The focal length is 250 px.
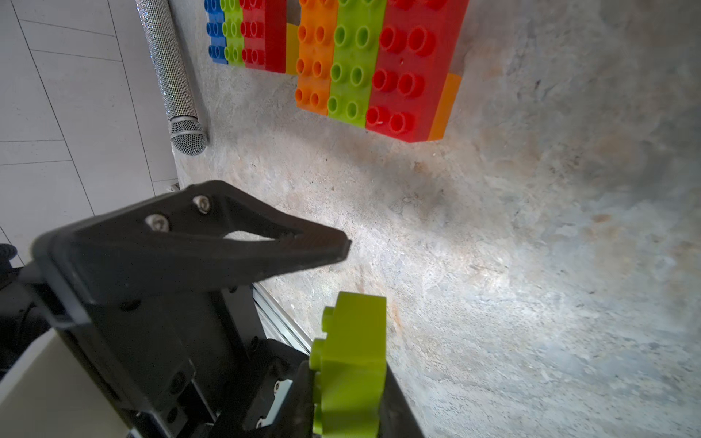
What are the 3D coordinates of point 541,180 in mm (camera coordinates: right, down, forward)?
(105, -25, 128)

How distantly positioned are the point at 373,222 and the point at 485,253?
0.088m

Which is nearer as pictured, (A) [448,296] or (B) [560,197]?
(B) [560,197]

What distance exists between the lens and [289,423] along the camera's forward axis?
0.214ft

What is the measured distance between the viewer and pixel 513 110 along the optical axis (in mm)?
129

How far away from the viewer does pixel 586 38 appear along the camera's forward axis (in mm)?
106

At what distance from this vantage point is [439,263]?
17.9 centimetres

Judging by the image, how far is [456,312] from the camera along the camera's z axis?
18.1cm

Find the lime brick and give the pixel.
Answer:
[353, 341]

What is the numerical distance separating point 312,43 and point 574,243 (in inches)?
7.14

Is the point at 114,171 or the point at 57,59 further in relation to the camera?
the point at 114,171

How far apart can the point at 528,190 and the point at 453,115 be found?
0.058 m

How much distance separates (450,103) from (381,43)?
2.11 inches

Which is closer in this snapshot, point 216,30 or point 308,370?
point 308,370

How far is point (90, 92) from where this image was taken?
48.5 centimetres

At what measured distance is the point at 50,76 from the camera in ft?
1.454

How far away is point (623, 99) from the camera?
0.103 m

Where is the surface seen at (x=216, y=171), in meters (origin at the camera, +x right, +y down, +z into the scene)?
(-0.214, -0.097, 0.426)
